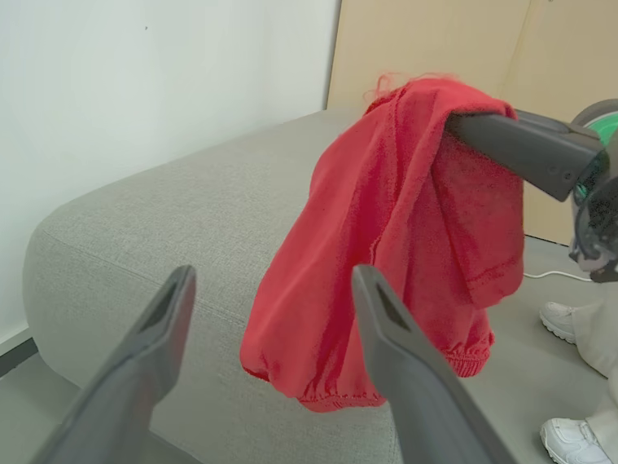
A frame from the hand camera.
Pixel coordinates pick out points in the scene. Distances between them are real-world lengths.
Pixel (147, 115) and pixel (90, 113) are 14 centimeters apart.
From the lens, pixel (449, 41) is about 139 centimeters away.
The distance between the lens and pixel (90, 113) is 66 centimeters.
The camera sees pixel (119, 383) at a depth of 7 centimeters.
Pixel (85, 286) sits 44 centimeters from the camera.
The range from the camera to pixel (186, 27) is 81 centimeters.
